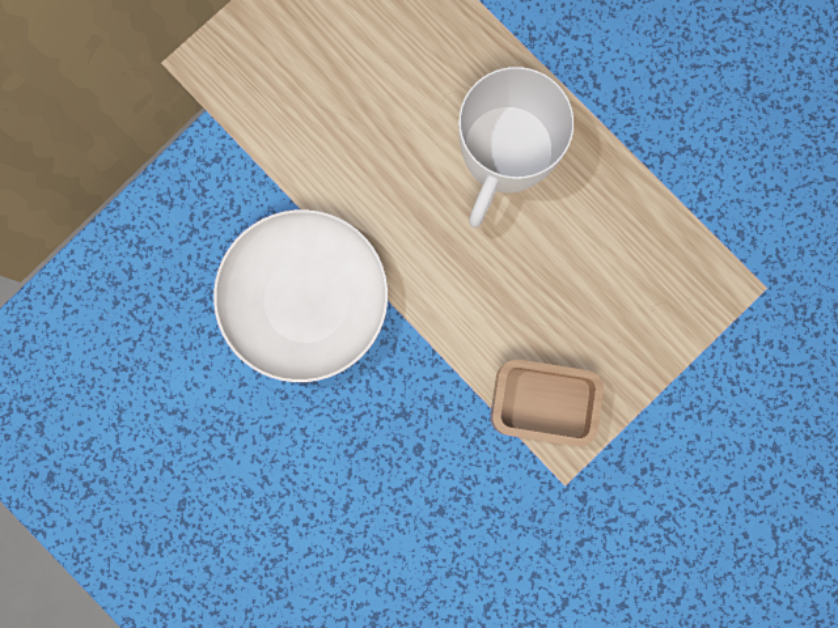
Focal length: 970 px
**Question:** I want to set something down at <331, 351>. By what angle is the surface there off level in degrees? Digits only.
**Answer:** 31

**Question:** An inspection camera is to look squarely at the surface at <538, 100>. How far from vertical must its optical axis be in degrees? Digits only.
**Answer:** 84

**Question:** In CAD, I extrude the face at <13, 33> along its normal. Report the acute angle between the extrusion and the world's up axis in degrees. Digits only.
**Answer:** 90

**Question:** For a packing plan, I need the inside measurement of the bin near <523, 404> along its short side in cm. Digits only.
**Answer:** 5

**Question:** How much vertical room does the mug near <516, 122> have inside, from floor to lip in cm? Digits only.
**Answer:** 7

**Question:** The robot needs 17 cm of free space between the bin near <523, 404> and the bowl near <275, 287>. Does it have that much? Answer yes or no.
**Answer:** No

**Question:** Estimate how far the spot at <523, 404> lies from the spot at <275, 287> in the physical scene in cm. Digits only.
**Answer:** 22

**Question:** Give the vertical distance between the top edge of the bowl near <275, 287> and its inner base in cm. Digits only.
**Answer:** 3

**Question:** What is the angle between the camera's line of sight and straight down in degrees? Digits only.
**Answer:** 6

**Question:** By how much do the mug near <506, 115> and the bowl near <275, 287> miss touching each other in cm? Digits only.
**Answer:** 7

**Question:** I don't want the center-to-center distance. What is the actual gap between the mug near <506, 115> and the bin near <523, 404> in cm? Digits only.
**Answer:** 11

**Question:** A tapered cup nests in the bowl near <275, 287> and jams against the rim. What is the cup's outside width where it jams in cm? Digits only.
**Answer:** 13

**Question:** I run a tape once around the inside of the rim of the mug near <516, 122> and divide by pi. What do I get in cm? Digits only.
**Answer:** 8

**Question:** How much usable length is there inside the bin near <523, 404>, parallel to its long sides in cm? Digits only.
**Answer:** 7

